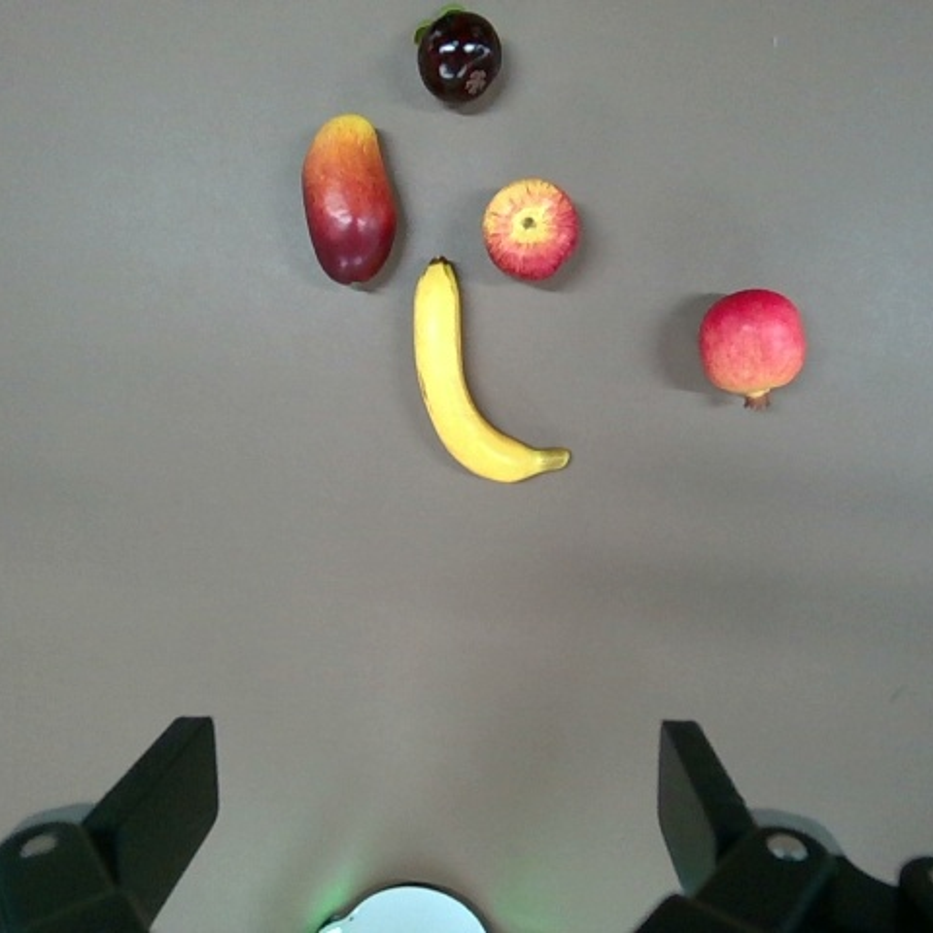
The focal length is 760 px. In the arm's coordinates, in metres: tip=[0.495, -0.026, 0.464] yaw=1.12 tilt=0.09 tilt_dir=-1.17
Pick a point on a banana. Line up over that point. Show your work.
Banana: at (492, 455)
Where the gripper would land: (503, 468)
Error right in the image ≈ -0.008 m
Error up in the image ≈ 0.010 m
Image right, in the arm's axes = (cos(yaw), sin(yaw)) = (cos(1.12), sin(1.12)) = (0.436, 0.900)
Image up, in the arm's axes = (-sin(yaw), cos(yaw)) = (-0.900, 0.436)
Move = error right * image right + error up * image up = -0.008 * (0.436, 0.900) + 0.010 * (-0.900, 0.436) = (-0.012, -0.003) m
Target = tip + move = (0.495, -0.026) + (-0.012, -0.003) = (0.483, -0.029) m
Length of the move = sqrt((-0.012)^2 + (-0.003)^2) = 0.012 m
Lined up to begin with (within 0.02 m)? 0.012 < 0.02, so yes
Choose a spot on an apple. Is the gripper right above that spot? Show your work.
Apple: at (531, 224)
Where the gripper would land: (503, 468)
Error right in the image ≈ 0.025 m
Error up in the image ≈ 0.180 m
Image right, in the arm's axes = (cos(yaw), sin(yaw)) = (cos(1.12), sin(1.12)) = (0.436, 0.900)
Image up, in the arm's axes = (-sin(yaw), cos(yaw)) = (-0.900, 0.436)
Move = error right * image right + error up * image up = 0.025 * (0.436, 0.900) + 0.180 * (-0.900, 0.436) = (-0.151, 0.101) m
Target = tip + move = (0.495, -0.026) + (-0.151, 0.101) = (0.344, 0.075) m
Length of the move = sqrt((-0.151)^2 + 0.101^2) = 0.182 m
Lined up (within 0.02 m)? 0.182 >= 0.02, so no
